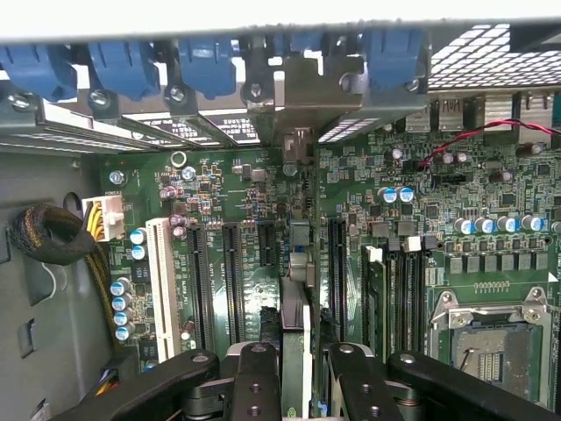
Query: Along the viewing direction, how far away is the blue latches located at (209, 66)?
1: 8 centimetres
2: 13 centimetres
Result: 1: 8 centimetres
Query: Along the viewing direction, how far away is the CPU socket located at (491, 337)?
1: 40 centimetres
2: 21 centimetres
3: 77 centimetres
Result: 2: 21 centimetres
Query: Along the viewing direction, how far away is the green motherboard located at (218, 189)?
1: 66 centimetres
2: 36 centimetres
3: 20 centimetres
Result: 3: 20 centimetres
Query: Along the viewing direction, how far away is the surface at (24, 235)?
1: 14 centimetres
2: 29 centimetres
3: 60 centimetres
Result: 1: 14 centimetres
Query: Along the viewing direction, how far away is the surface at (25, 170)?
1: 15 centimetres
2: 23 centimetres
Result: 1: 15 centimetres
Query: Along the viewing direction, how far away is the surface at (388, 179)?
1: 76 centimetres
2: 147 centimetres
3: 20 centimetres
4: 39 centimetres
Result: 3: 20 centimetres
Query: What's the depth to the surface at (447, 309)?
1: 21 centimetres
2: 8 centimetres
3: 13 centimetres
Result: 1: 21 centimetres
Query: How far does the surface at (434, 196) lie from the point of view of this shot?
1: 36 centimetres
2: 12 centimetres
3: 7 centimetres
4: 20 centimetres
Result: 4: 20 centimetres
